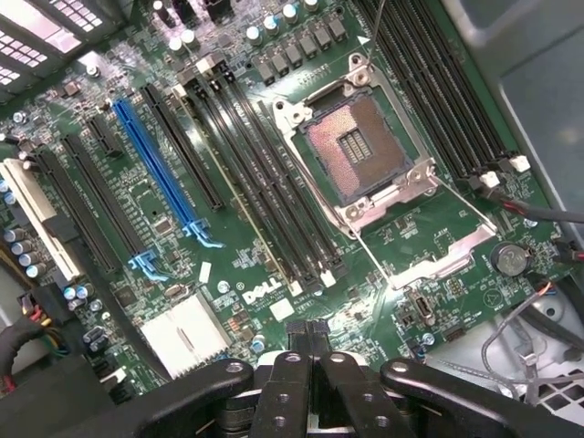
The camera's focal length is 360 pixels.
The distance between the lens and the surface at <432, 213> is 9.2 in.
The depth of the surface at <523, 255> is 9.0 in.
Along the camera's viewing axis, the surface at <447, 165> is 9.0 in out.
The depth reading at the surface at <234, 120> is 9.0 in.
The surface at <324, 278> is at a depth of 8.7 in.
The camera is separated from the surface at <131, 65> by 9.1 in.
